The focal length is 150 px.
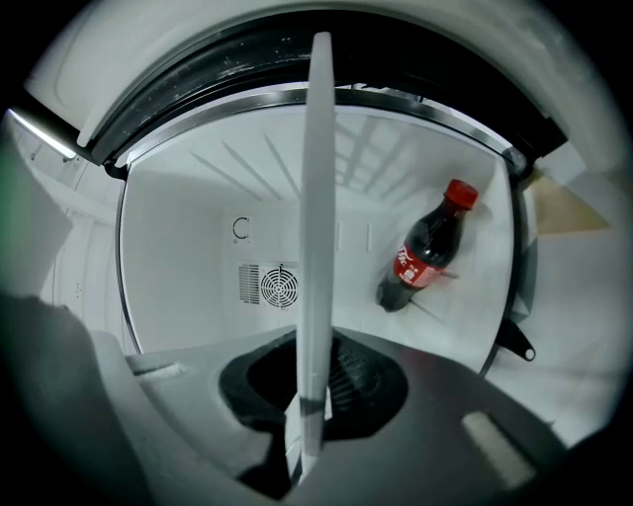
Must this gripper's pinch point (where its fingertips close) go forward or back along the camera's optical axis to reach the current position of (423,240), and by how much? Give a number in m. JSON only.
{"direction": "forward", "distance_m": 0.031}

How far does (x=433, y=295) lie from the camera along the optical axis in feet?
0.57

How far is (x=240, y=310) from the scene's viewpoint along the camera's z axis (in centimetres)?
30.8

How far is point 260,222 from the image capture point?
0.29 metres

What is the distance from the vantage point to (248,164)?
14.4 cm

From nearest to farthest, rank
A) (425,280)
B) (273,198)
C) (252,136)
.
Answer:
1. (252,136)
2. (425,280)
3. (273,198)

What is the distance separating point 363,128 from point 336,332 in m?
0.16

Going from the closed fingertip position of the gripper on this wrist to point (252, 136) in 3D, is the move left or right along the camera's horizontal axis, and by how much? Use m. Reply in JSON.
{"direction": "left", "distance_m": 0.045}

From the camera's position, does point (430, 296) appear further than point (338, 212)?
No

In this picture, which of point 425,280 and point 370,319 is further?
point 370,319

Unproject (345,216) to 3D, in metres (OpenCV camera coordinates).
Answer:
(0.056, -0.069, 0.284)

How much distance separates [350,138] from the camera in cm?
11.0

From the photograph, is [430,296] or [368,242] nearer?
[430,296]

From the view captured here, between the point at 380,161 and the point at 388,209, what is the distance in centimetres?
15.9

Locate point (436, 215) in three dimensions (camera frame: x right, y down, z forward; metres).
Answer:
(0.120, -0.036, 0.124)

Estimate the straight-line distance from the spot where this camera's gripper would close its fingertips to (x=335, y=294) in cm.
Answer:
19.7

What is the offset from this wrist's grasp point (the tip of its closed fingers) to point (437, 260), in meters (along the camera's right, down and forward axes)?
(0.135, -0.044, 0.027)

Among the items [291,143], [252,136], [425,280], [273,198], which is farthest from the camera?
[273,198]

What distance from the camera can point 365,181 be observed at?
165 mm

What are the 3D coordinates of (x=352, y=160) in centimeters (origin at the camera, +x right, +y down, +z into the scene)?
(3.6, -9.2, 13.4)

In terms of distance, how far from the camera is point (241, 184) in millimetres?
190

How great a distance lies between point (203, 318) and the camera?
23.4cm

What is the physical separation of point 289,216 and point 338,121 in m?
0.21

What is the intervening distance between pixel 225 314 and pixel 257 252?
17.3cm

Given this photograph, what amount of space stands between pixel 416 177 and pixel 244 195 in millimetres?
262

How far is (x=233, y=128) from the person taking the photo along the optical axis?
8.6cm

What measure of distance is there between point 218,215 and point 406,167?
1.103ft
